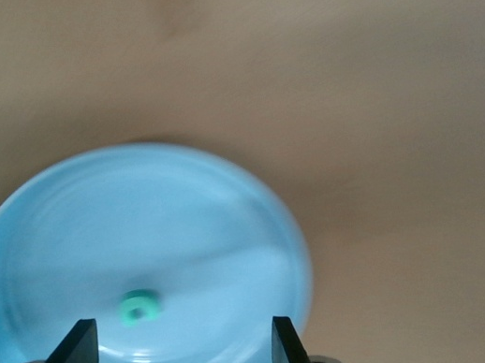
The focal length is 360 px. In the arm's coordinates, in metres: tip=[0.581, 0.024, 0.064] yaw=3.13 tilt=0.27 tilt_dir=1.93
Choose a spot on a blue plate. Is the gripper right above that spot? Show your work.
Blue plate: pixel (159, 241)
Where the gripper would land: (180, 256)
Error right in the picture: about -0.013 m
Error up in the picture: about 0.011 m
Picture right, in the arm's axes = (cos(yaw), sin(yaw)) = (cos(3.13), sin(3.13)) = (-1.000, 0.012)
Picture up, in the arm's axes = (-sin(yaw), cos(yaw)) = (-0.012, -1.000)
Move = error right * picture right + error up * picture up = -0.013 * (-1.000, 0.012) + 0.011 * (-0.012, -1.000) = (0.013, -0.011) m
Goal = tip + move = (0.581, 0.024) + (0.013, -0.011) = (0.594, 0.013) m
Distance to move = sqrt(0.013^2 + (-0.011)^2) = 0.017 m
Lined up (within 0.02 m)? 0.017 < 0.02, so yes
